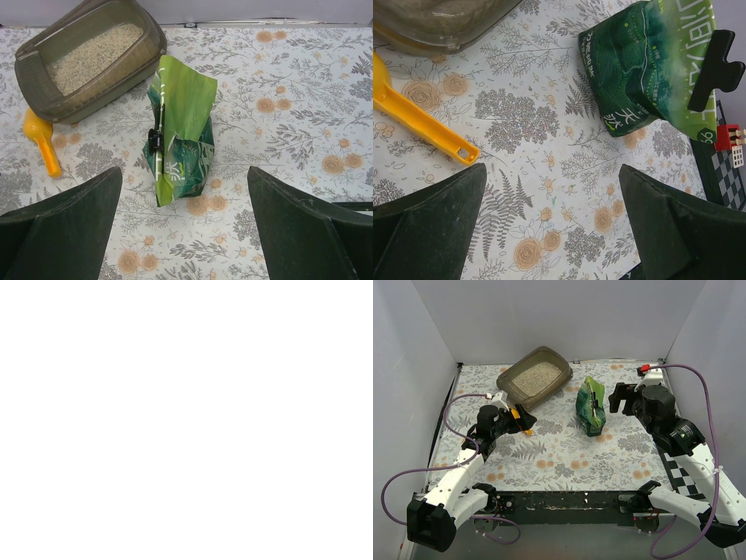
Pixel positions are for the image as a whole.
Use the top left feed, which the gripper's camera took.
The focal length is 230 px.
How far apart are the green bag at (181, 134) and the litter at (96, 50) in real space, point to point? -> approx 16.7 in
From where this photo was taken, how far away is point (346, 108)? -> That's 19.3 in.
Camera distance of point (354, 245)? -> I'd estimate 2.2 in.
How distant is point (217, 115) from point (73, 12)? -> Straight line: 17.7 in.
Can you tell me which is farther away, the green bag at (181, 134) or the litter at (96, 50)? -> That's the litter.
